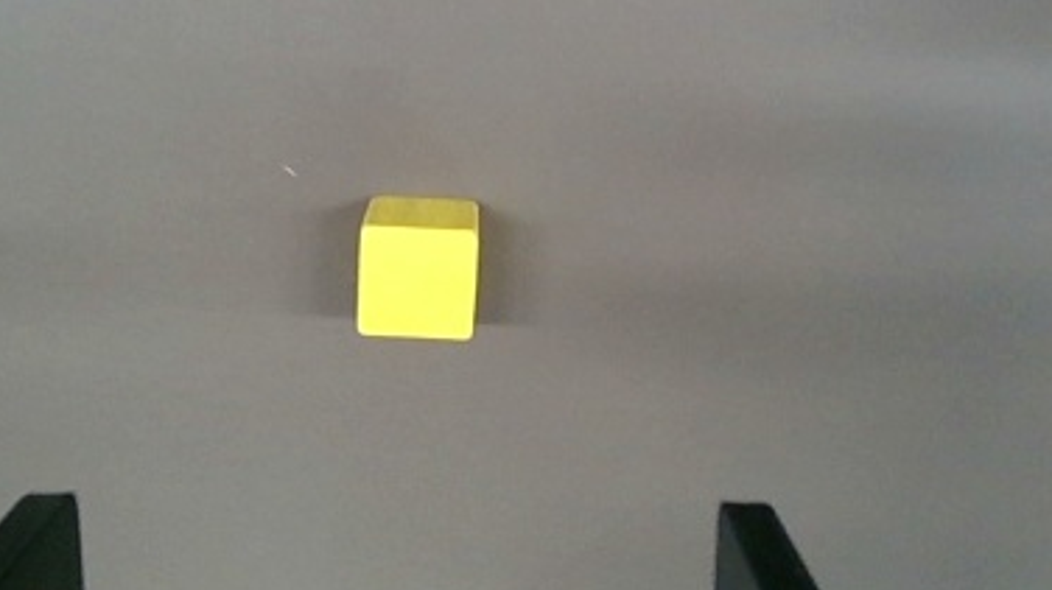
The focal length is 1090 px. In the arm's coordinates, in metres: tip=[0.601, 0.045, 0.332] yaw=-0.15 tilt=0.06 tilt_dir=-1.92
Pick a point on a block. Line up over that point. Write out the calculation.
Block: pixel (421, 241)
Spot straight below the gripper: (458, 136)
Offset right in the picture ≈ -0.015 m
Offset up in the picture ≈ -0.036 m
Picture right, in the arm's axes = (cos(yaw), sin(yaw)) = (cos(-0.15), sin(-0.15)) = (0.989, -0.149)
Picture up, in the arm's axes = (-sin(yaw), cos(yaw)) = (0.149, 0.989)
Move = offset right × picture right + offset up × picture up = -0.015 × (0.989, -0.149) + (-0.036) × (0.149, 0.989) = (-0.020, -0.033) m
Goal = tip + move = (0.601, 0.045) + (-0.020, -0.033) = (0.581, 0.012) m
Length of the move = √((-0.020)² + (-0.033)²) = 0.039 m
Lined up to begin with (within 0.02 m)? 0.039 ≥ 0.02, so no
